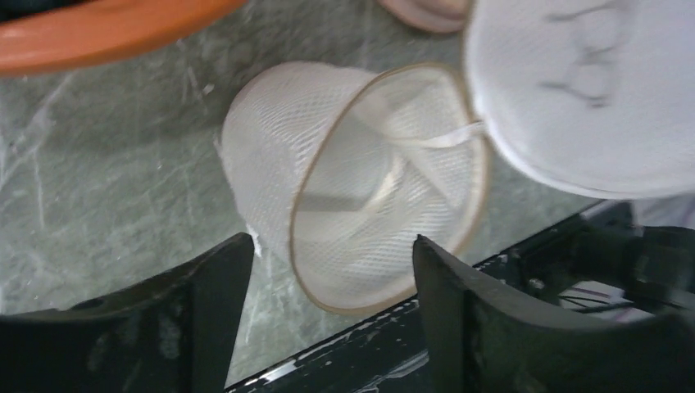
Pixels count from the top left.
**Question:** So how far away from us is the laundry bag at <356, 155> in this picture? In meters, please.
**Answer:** about 0.310 meters

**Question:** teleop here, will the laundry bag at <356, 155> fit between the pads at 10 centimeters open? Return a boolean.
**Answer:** false

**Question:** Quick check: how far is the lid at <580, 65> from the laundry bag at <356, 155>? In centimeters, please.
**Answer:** about 17.4 centimeters

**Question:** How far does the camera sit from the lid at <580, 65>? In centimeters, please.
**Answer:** about 18.3 centimeters

